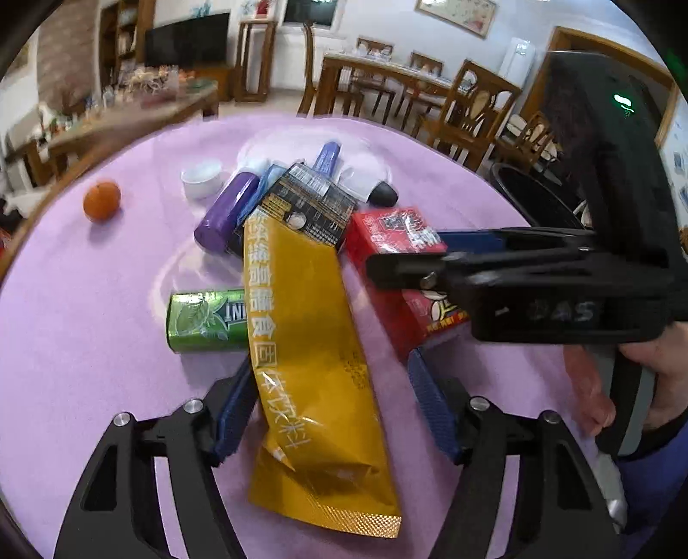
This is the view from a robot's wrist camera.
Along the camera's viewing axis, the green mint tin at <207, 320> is 11.2 centimetres out.
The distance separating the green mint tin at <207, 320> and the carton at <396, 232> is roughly 11.2 centimetres.
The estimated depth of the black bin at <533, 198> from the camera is 41.3 centimetres.
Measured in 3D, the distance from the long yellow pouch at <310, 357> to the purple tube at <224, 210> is 10.1 centimetres.
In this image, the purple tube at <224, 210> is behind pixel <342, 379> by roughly 4.0 centimetres.
